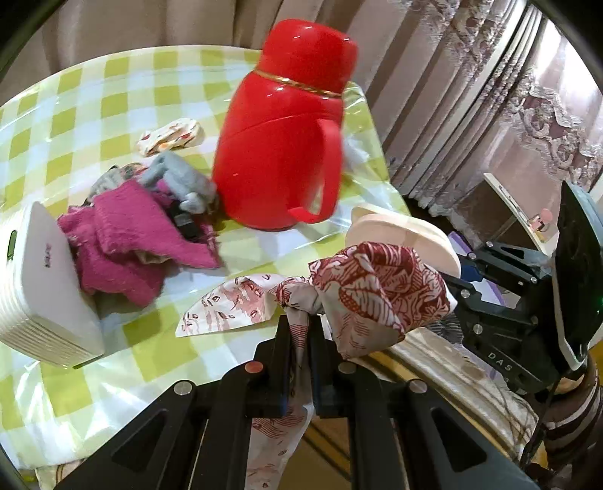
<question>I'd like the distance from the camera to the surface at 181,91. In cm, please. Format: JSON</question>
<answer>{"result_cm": 34}</answer>
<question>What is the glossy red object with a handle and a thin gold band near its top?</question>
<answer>It is a red thermos-style jug.</answer>
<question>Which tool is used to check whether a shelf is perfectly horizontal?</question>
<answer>A spirit level</answer>
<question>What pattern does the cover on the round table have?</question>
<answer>Green and white checks</answer>
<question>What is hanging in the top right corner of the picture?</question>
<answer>Curtains</answer>
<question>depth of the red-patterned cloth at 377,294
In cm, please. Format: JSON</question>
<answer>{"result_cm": 8}</answer>
